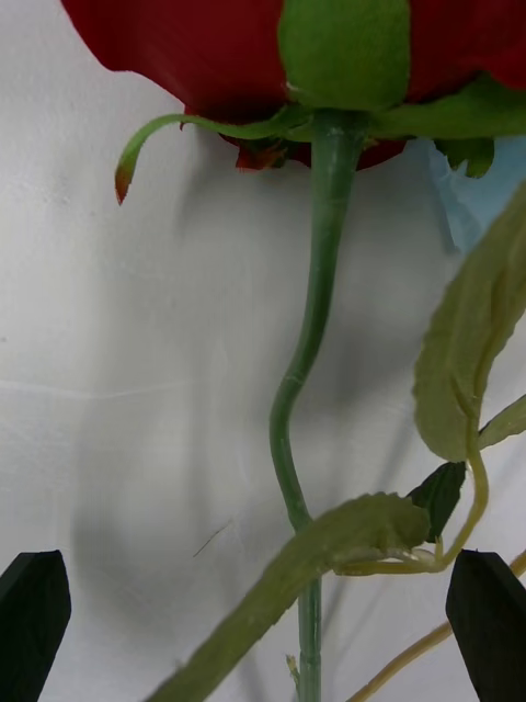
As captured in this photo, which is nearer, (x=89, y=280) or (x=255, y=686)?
(x=89, y=280)

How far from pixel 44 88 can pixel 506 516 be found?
0.18 m

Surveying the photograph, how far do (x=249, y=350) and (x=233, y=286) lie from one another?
0.058 ft

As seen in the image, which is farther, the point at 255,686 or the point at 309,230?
the point at 255,686

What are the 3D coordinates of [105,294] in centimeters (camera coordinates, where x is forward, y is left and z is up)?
(10.7, 3.9, 1.4)

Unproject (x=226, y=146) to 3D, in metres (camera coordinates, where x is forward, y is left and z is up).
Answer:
(0.104, 0.008, 0.050)

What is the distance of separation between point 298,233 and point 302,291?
0.01 m

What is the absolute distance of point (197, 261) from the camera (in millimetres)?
109

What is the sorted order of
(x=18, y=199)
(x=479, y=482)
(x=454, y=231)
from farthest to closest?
1. (x=479, y=482)
2. (x=454, y=231)
3. (x=18, y=199)

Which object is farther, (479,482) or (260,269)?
(479,482)

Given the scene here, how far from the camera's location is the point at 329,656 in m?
0.15

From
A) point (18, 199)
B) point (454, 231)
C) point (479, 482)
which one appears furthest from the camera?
point (479, 482)

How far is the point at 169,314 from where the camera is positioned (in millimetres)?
111

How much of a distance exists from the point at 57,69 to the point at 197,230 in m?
0.05

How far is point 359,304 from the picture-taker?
0.12 metres

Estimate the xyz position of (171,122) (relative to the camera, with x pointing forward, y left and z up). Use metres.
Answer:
(0.098, 0.020, 0.052)

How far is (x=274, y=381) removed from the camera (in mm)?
121

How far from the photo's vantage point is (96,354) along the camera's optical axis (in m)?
0.11

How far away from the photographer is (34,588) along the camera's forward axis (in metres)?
0.09

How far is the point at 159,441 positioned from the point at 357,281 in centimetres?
7.0

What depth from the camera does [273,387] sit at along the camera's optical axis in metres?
0.12

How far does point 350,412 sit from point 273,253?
5.2 cm

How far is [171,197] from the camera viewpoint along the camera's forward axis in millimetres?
105
